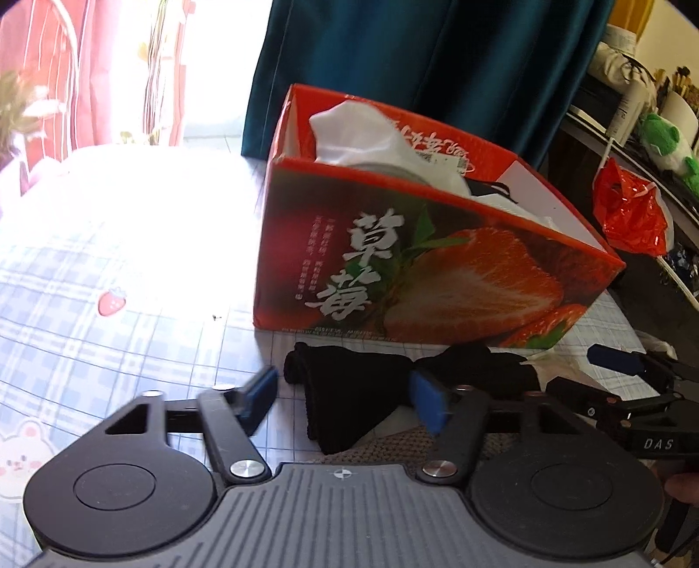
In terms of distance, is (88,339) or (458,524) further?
(88,339)

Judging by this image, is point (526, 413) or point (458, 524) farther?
point (526, 413)

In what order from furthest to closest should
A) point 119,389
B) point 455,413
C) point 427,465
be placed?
point 119,389 > point 455,413 > point 427,465

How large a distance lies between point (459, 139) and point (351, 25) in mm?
210

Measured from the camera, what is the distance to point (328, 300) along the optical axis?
8.11 inches

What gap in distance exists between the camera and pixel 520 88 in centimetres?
39.5

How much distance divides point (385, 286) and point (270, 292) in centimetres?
7.1

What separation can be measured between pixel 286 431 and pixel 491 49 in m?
0.55

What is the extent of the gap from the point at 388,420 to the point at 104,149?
0.54 meters

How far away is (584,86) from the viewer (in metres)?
0.40

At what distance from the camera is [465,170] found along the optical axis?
0.36m

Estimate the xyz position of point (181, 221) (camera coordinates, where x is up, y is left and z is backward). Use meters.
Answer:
(0.077, 0.166, -0.288)

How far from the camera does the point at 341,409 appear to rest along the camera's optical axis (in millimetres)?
179

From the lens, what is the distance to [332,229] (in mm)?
166

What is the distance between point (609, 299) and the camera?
43.6cm

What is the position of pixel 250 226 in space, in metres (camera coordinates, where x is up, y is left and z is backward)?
(0.072, 0.096, -0.309)

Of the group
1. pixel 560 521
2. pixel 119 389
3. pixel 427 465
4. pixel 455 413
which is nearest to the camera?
pixel 560 521

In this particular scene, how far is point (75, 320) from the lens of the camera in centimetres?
18.0

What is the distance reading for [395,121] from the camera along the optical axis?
1.021 feet

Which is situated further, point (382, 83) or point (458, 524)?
point (382, 83)

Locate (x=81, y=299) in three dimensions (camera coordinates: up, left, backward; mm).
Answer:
(0, 211, -193)

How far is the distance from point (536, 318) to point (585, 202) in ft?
1.64

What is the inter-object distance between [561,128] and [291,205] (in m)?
0.61
